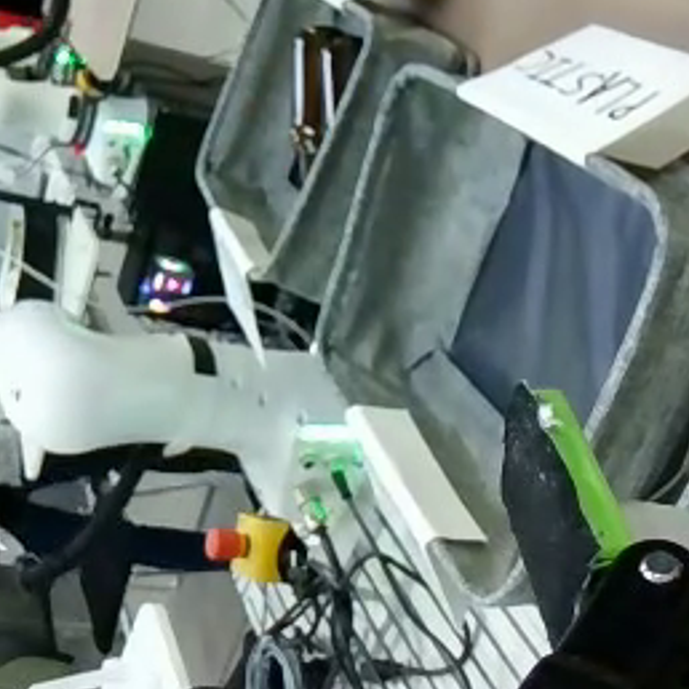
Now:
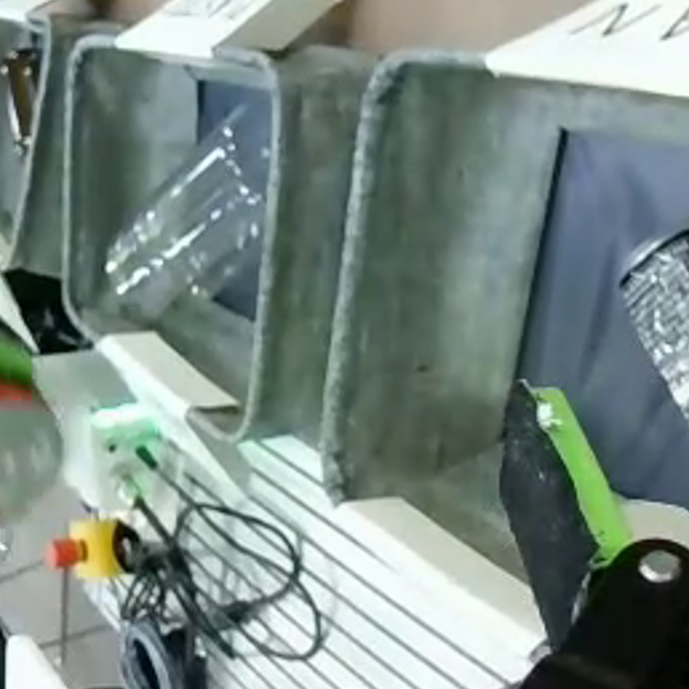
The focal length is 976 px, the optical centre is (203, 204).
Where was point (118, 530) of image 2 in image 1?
[288, 538]
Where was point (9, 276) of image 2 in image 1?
[257, 283]
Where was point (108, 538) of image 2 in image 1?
[275, 543]
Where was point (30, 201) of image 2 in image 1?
[304, 216]
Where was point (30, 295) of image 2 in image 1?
[273, 303]
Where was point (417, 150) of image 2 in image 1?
out of view
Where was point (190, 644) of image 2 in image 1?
[329, 680]
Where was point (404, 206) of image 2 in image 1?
out of view
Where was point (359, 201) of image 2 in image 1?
out of view
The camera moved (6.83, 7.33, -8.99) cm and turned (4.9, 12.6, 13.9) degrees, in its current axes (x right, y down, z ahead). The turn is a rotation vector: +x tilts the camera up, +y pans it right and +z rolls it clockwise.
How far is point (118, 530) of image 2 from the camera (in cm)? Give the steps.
Same point in image 1: (288, 538)
Lens distortion: too large to triangulate
Depth by eye ≈ 113.9 cm
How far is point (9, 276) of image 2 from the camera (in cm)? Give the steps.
Same point in image 1: (257, 283)
Lens distortion: small
Corrected for the turn = (257, 283) rotated by (-4.9, -12.6, -13.9) degrees = (71, 379)
Disparity in y = 379 - 276 = 103 px
Pixels from centre = 379 - 204 = 175 px
Depth = (focal length · move down - pixels from centre · move ahead) / disparity = (976 · 7.33 - 175 · (-8.99)) / 103 = (7154.08 - (-1573.25)) / 103 = 8727.33 / 103 = 84.7 cm
